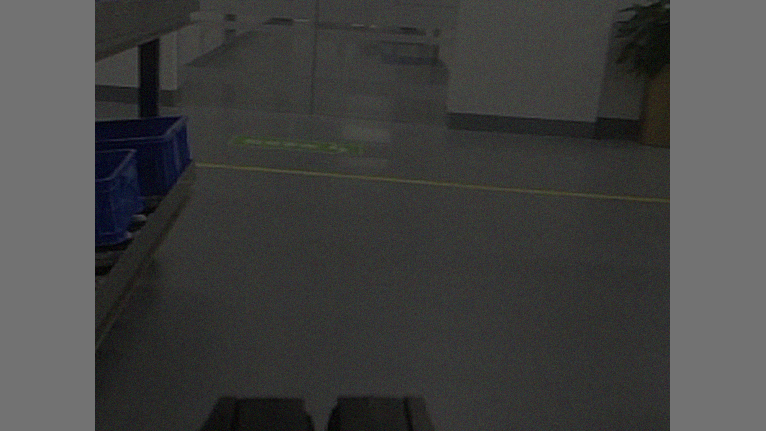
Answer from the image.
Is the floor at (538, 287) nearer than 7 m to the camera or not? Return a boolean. true
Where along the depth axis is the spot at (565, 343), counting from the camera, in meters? 2.40
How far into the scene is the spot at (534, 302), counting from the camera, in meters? 2.67
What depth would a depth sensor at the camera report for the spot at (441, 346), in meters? 2.29
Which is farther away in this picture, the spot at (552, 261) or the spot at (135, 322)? spot at (552, 261)
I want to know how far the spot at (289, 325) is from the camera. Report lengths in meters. 2.32
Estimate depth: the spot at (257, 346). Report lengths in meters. 2.17
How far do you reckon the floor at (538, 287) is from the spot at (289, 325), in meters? 0.94
